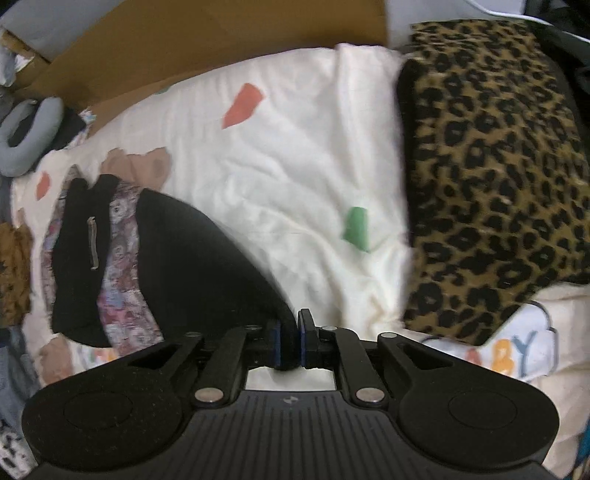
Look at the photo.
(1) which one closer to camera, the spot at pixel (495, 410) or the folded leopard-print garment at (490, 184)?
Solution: spot at pixel (495, 410)
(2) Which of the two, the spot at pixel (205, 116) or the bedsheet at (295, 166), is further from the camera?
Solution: spot at pixel (205, 116)
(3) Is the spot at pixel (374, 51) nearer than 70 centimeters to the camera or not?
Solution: Yep.
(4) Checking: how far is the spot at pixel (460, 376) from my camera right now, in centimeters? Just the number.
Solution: 6.1
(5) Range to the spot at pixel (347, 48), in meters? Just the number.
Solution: 0.295
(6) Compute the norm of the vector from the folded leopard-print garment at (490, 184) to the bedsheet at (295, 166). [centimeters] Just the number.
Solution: 20.8
